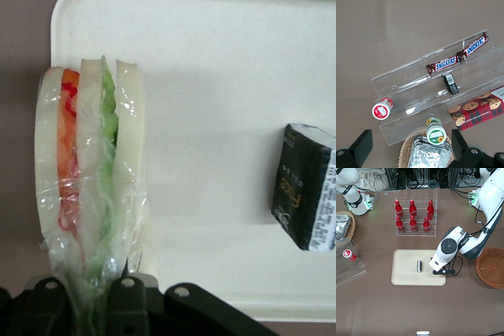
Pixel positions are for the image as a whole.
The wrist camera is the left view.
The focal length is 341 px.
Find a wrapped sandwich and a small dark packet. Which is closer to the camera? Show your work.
Wrapped sandwich: pixel (90, 179), depth ≈ 13.1 cm
Small dark packet: pixel (312, 186), depth ≈ 21.7 cm
Depths: 13.1 < 21.7
Closer: wrapped sandwich
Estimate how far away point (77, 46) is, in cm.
23.5
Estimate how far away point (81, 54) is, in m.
0.236
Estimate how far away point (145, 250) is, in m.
0.263
